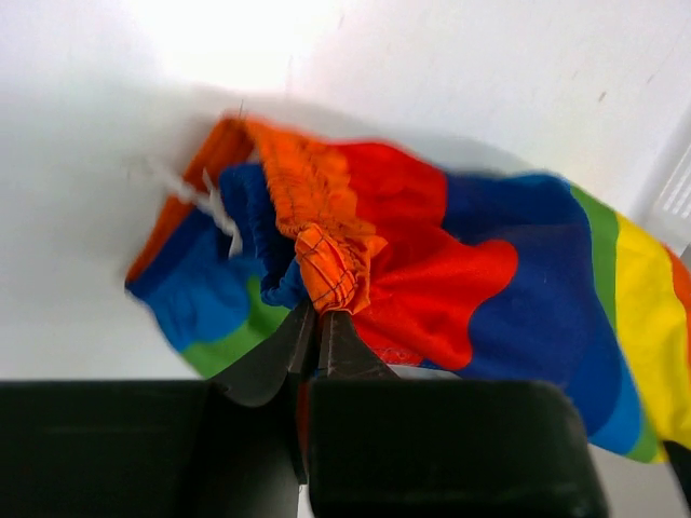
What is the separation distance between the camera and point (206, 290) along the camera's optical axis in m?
0.281

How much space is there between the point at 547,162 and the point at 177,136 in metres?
0.373

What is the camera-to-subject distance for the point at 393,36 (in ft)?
1.038

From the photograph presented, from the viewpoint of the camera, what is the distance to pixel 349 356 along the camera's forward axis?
0.093m

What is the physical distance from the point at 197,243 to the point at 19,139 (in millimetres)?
118

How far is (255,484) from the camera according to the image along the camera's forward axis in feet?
0.202

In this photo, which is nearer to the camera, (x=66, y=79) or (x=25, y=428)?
(x=25, y=428)

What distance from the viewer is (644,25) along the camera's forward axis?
0.417 m

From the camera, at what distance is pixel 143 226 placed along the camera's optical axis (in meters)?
0.303

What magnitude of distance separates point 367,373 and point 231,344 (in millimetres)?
224

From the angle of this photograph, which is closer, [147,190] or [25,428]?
[25,428]

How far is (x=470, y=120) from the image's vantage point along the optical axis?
382 mm

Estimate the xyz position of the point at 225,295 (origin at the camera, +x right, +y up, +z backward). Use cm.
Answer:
(-7.4, -2.1, -28.0)

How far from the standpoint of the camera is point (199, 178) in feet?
0.930

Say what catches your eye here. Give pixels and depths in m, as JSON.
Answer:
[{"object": "gathered orange waistband", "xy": [329, 264], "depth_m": 0.137}]

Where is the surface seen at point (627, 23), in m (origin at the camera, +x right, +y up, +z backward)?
(0.282, 0.233, -0.408)

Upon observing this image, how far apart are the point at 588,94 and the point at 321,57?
300 mm

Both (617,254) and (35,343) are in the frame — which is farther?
(617,254)
